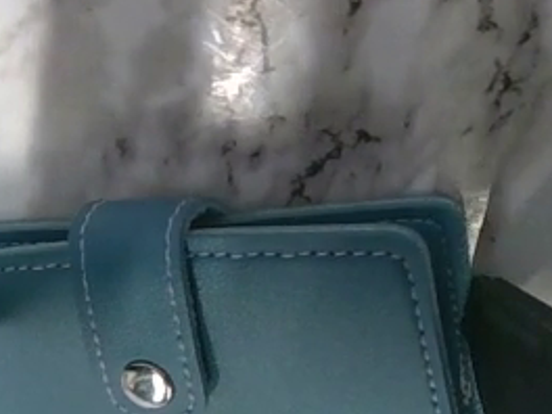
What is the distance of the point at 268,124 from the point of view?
14.0cm

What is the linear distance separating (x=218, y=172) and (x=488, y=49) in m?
0.052

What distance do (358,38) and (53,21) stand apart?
0.169ft

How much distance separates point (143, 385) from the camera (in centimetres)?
14.6

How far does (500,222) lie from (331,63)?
0.134 feet

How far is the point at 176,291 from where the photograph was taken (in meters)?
0.134

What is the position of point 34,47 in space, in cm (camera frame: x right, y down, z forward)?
(-4.2, -2.8, 14.0)

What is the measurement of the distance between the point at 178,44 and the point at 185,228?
30mm

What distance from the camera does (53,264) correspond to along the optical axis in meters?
0.141

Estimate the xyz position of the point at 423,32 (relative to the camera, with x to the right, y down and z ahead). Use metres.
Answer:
(0.023, -0.027, 0.126)

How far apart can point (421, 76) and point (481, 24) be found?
0.012m

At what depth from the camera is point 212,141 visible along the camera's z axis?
14.4cm

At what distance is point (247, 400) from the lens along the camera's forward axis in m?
0.144

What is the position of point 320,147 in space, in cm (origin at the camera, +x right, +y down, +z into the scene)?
(0.8, -1.0, 14.1)

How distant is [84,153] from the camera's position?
0.151m

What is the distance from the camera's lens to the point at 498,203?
141 millimetres

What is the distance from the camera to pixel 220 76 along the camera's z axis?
0.137m
